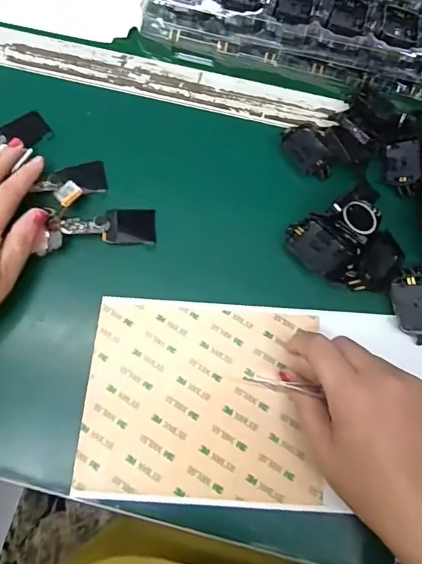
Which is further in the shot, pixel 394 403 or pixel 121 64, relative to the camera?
pixel 121 64

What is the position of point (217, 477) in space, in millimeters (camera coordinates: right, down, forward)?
(5, 121, 329)

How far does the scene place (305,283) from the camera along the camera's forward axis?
357 millimetres

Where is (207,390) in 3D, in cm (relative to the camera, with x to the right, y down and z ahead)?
(-0.2, 7.0, 33.9)

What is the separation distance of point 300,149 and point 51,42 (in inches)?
10.02

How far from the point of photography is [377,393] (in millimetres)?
279

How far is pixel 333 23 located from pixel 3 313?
34.8cm

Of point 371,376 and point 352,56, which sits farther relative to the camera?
point 352,56

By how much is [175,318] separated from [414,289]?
0.180 metres

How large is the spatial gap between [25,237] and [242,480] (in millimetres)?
220

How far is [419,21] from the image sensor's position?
0.353 meters

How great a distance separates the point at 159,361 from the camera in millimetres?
343

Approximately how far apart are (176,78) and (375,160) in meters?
0.193

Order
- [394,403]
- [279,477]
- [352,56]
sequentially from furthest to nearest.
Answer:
1. [352,56]
2. [279,477]
3. [394,403]

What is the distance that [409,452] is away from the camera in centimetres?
27.5

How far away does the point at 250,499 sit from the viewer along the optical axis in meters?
0.326

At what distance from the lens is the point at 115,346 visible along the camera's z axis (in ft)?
1.130

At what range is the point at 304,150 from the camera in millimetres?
368

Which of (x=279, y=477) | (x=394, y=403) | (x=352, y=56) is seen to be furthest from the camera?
(x=352, y=56)

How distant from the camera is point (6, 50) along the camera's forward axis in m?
0.397

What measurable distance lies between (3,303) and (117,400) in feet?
0.356

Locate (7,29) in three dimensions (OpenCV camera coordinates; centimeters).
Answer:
(-19.6, -24.3, 40.7)
